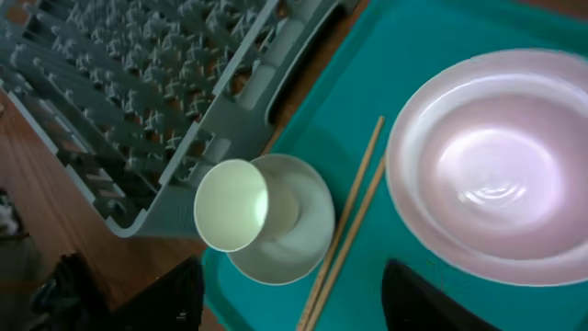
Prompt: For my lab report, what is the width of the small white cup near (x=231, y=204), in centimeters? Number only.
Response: 8.4

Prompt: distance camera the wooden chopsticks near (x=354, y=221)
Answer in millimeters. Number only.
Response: 289

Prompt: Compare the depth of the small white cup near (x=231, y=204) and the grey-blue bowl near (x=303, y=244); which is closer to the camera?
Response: small white cup

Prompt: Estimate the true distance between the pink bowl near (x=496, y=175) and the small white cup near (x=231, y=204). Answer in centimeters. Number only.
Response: 22.2

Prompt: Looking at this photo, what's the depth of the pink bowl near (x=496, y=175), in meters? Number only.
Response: 0.245

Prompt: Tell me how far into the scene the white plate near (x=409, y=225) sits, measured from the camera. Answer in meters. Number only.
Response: 0.250

